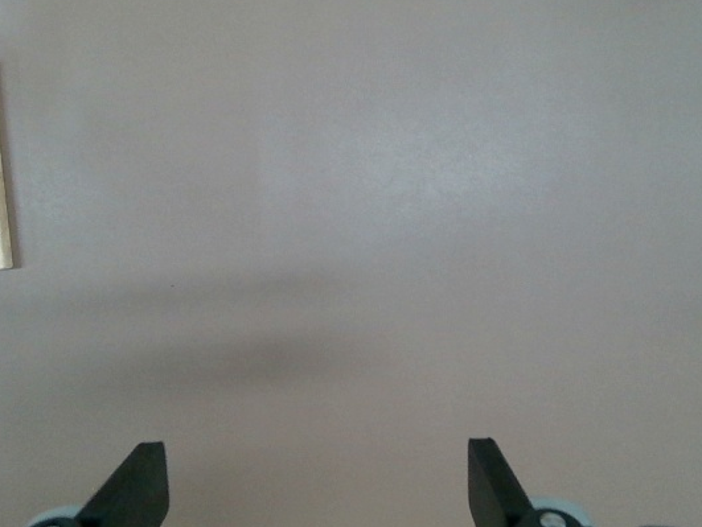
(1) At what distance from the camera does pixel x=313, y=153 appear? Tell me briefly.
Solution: That's 0.583m.
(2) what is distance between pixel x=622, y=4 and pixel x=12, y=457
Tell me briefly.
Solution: I'd say 0.891m.
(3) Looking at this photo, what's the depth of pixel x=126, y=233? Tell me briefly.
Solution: Roughly 0.593m.
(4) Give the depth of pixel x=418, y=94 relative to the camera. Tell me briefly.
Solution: Approximately 0.576m.
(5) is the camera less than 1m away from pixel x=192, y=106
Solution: yep
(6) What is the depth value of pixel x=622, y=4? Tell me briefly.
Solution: It's 0.565m away.
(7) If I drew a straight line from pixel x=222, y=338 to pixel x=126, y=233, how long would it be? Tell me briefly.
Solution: Just about 0.166m.
